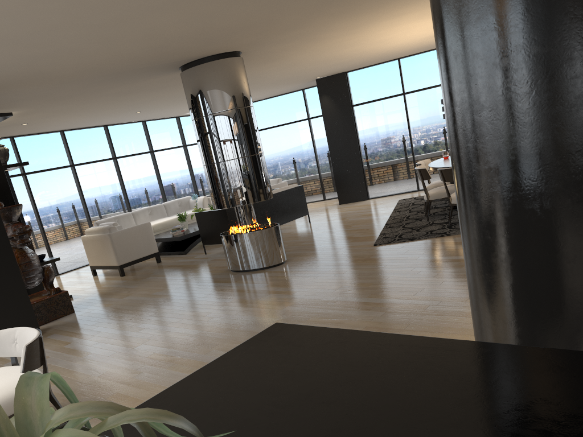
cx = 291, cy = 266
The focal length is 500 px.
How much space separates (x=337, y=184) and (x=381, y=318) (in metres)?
7.46

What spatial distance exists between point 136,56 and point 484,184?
464 centimetres

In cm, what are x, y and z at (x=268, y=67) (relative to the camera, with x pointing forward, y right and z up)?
(785, -36, 311)

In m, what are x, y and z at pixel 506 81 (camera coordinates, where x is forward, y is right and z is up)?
(1.66, 0.71, 0.61)

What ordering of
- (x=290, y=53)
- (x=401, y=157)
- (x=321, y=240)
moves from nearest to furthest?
(x=290, y=53) < (x=321, y=240) < (x=401, y=157)

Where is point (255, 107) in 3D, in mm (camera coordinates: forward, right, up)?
(12600, -906, 3998)

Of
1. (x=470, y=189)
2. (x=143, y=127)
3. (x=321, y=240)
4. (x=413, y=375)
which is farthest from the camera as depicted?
(x=143, y=127)

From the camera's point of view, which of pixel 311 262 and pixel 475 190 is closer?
pixel 475 190

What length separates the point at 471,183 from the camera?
1848 millimetres

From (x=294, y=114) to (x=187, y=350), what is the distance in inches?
363

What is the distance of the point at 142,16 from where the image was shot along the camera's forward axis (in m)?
4.05

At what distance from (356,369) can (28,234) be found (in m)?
6.30

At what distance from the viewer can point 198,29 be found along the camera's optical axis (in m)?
4.78

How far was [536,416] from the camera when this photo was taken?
0.71m

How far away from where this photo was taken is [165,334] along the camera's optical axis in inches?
193

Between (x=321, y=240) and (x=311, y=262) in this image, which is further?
(x=321, y=240)

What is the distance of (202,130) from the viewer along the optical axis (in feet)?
21.0

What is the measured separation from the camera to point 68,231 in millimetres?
10192

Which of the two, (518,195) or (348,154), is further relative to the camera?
(348,154)

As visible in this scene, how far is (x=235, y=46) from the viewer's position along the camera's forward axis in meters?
5.89

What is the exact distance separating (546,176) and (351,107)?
947 cm

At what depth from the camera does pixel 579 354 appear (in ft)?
2.78

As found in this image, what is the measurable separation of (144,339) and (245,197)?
2.39 meters
